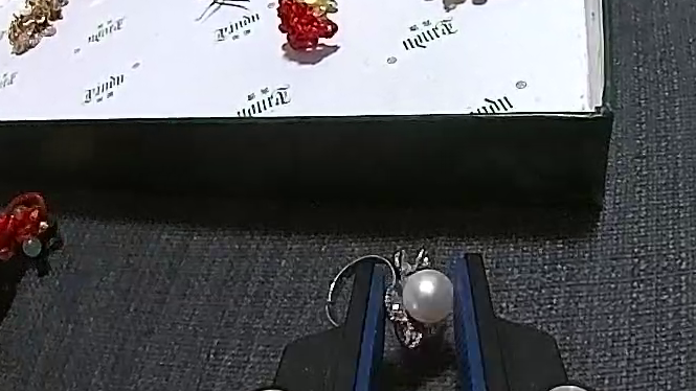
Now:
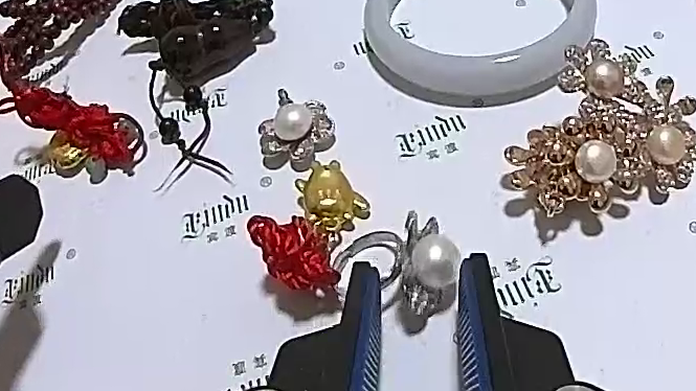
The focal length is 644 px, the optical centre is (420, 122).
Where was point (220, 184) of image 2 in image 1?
[240, 11]
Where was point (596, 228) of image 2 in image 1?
[482, 1]
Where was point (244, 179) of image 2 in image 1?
[256, 5]
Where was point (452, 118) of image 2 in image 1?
out of view
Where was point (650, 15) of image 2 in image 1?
out of view
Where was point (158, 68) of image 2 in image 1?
out of view
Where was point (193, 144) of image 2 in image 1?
out of view
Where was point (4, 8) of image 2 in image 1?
out of view
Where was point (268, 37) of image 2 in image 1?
out of view
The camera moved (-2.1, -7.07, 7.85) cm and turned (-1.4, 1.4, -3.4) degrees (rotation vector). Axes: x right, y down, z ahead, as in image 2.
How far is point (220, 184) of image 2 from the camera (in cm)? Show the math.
Same point in image 1: (240, 11)
Lens distortion: too large to triangulate
Depth ≈ 16.3 cm
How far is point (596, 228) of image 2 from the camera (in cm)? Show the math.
Same point in image 1: (482, 1)
Lens distortion: small
Corrected for the turn = (482, 1) rotated by (1.4, -1.4, 3.4) degrees = (474, -12)
Shift in y = -12 − 228 = -240 px
Pixels from centre = -12 − 122 = -134 px
Depth = (focal length × move down − pixels from centre × move ahead) ÷ shift = (644 × (-7.07) − (-134) × 7.85) ÷ (-240) = (-4553.08 − (-1051.9)) ÷ (-240) = -3501.18 ÷ (-240) = 14.6 cm
